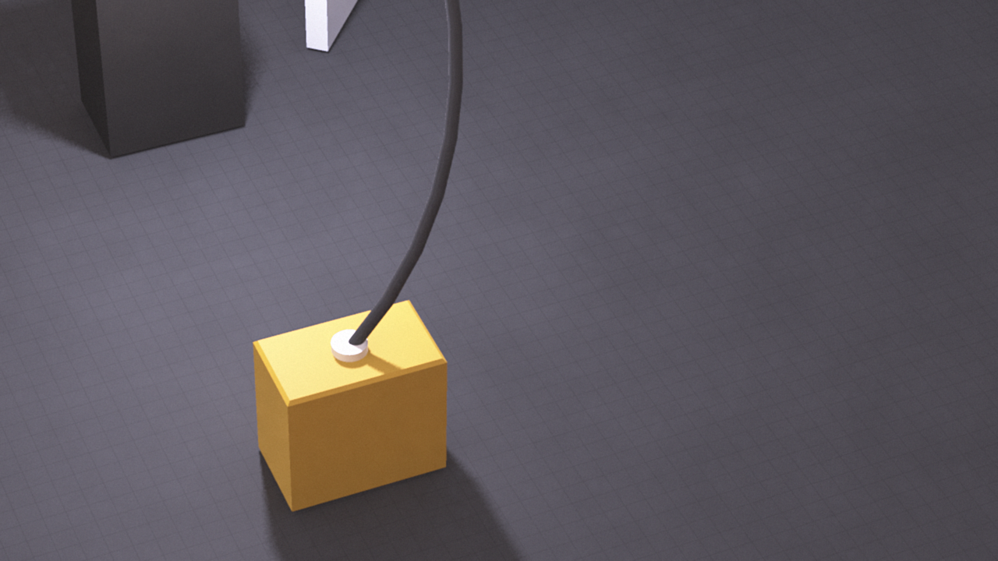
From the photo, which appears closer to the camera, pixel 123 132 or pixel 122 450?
pixel 122 450

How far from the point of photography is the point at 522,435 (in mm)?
1430

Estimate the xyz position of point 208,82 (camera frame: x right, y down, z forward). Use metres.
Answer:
(-0.173, -0.118, 1.593)

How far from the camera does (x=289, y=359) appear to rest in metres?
1.355

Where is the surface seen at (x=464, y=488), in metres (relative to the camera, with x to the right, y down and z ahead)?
(-0.018, 0.109, 1.398)

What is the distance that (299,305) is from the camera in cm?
150.4

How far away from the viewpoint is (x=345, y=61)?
1679 millimetres

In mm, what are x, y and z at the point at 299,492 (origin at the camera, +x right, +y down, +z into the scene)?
(-103, 109, 1373)

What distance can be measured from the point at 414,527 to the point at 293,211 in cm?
26.5

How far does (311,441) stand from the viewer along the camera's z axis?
1354 mm

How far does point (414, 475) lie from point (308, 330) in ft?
0.322

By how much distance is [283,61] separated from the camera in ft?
5.503

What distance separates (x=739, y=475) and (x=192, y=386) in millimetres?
300

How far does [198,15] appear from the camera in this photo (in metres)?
1.559

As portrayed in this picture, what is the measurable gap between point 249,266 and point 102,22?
16.4 cm

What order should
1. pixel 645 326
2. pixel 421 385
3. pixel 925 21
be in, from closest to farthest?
pixel 421 385
pixel 645 326
pixel 925 21

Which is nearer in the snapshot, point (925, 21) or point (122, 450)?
point (122, 450)

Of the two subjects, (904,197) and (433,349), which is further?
(904,197)

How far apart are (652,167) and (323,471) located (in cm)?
33.9

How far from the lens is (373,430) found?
1.367 m

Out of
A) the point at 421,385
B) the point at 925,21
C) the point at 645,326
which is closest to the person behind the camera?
the point at 421,385

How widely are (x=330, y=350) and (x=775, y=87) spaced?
0.431m

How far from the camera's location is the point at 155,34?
1.555m
